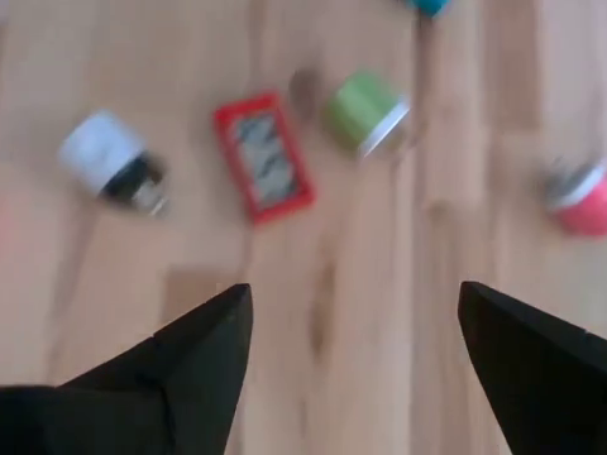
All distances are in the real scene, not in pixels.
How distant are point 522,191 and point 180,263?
204 mm

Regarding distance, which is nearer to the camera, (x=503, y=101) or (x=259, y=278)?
(x=259, y=278)

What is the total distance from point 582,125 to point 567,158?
0.03 m

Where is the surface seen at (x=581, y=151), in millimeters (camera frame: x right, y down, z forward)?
(178, -49, 252)

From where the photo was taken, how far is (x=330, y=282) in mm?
224

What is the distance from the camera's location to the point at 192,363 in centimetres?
6.8

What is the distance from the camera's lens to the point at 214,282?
0.711 ft

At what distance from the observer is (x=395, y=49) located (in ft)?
0.80

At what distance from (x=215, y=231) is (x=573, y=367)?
18.1 centimetres

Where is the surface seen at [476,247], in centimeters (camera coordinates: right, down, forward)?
(10.2, 1.2, 23.6)

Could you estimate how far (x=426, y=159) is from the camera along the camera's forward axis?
0.24 m

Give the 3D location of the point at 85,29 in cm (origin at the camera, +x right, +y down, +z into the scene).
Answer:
(-11.6, -10.6, 22.3)

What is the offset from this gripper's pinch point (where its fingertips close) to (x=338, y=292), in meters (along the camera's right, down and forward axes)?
(0.003, 0.017, 0.115)

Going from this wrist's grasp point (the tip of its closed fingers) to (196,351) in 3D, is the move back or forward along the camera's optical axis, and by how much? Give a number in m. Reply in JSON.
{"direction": "back", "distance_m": 0.039}

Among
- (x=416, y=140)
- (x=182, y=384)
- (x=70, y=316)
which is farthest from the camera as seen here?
(x=416, y=140)

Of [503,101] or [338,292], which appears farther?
[503,101]

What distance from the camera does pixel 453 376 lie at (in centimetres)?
22.6

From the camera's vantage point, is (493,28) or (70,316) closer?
(70,316)

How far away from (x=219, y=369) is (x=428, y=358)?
17.5 cm

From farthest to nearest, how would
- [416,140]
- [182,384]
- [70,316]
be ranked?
[416,140]
[70,316]
[182,384]

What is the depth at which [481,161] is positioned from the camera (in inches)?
9.55

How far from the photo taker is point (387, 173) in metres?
0.23

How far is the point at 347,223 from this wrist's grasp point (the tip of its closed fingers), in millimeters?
122

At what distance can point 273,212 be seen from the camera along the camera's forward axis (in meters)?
0.21

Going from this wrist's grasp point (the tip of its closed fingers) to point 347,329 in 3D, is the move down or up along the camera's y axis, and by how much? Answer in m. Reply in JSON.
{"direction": "down", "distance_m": 0.037}

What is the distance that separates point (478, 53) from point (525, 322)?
22.6 centimetres

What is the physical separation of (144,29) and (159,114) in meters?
0.05
